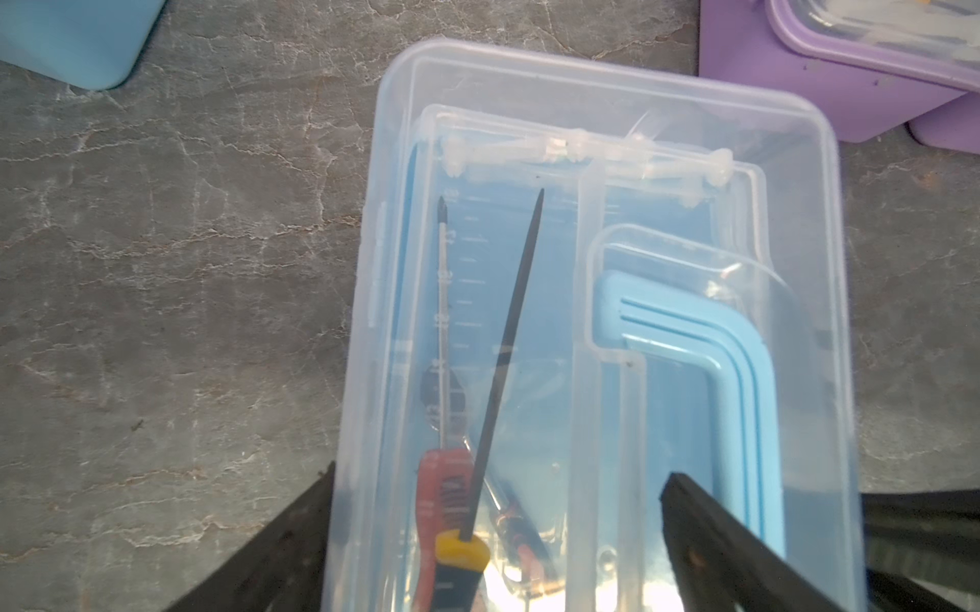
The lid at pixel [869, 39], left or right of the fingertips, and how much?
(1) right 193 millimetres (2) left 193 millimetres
(1)
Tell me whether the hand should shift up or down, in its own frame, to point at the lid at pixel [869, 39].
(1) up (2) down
(1)
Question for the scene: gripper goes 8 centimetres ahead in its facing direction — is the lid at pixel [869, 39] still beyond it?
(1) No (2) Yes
(2)
